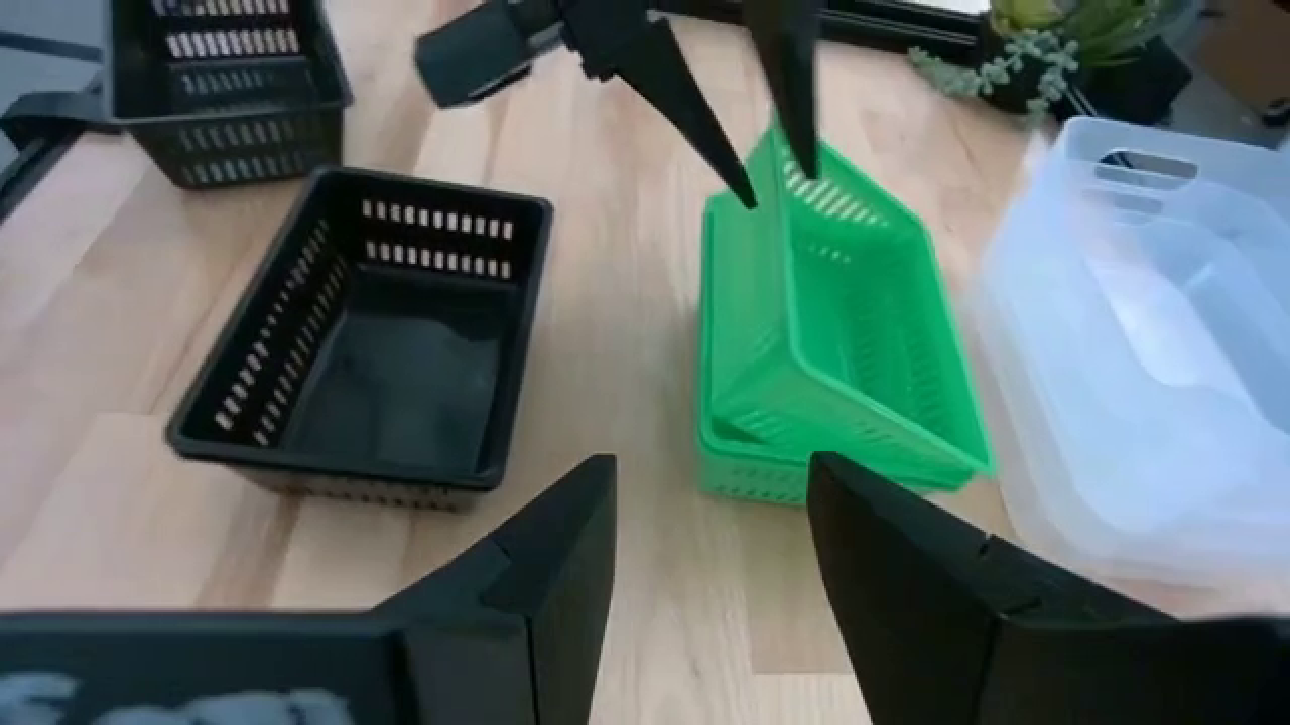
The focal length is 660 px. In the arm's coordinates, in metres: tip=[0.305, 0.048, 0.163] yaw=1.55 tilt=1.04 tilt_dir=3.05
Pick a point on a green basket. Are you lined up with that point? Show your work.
Green basket: at (839, 282)
Going straight down, the gripper lands at: (624, 704)
Error right in the image ≈ 0.111 m
Error up in the image ≈ 0.209 m
Image right, in the arm's axes = (cos(yaw), sin(yaw)) = (cos(1.55), sin(1.55)) = (0.021, 1.000)
Image up, in the arm's axes = (-sin(yaw), cos(yaw)) = (-1.000, 0.021)
Move = error right × image right + error up × image up = 0.111 × (0.021, 1.000) + 0.209 × (-1.000, 0.021) = (-0.207, 0.115) m
New position = tip + move = (0.305, 0.048) + (-0.207, 0.115) = (0.098, 0.163) m
Length of the move = √((-0.207)² + 0.115²) = 0.237 m
Lined up (within 0.02 m)? 0.237 ≥ 0.02, so no
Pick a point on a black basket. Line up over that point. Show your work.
Black basket: at (351, 399)
Going straight down, the gripper lands at: (624, 704)
Error right in the image ≈ -0.127 m
Error up in the image ≈ 0.118 m
Image right, in the arm's axes = (cos(yaw), sin(yaw)) = (cos(1.55), sin(1.55)) = (0.021, 1.000)
Image up, in the arm's axes = (-sin(yaw), cos(yaw)) = (-1.000, 0.021)
Move = error right × image right + error up × image up = -0.127 × (0.021, 1.000) + 0.118 × (-1.000, 0.021) = (-0.121, -0.125) m
New position = tip + move = (0.305, 0.048) + (-0.121, -0.125) = (0.184, -0.077) m
Length of the move = √((-0.121)² + (-0.125)²) = 0.174 m
Lined up already (within 0.02 m)? 0.174 ≥ 0.02, so no
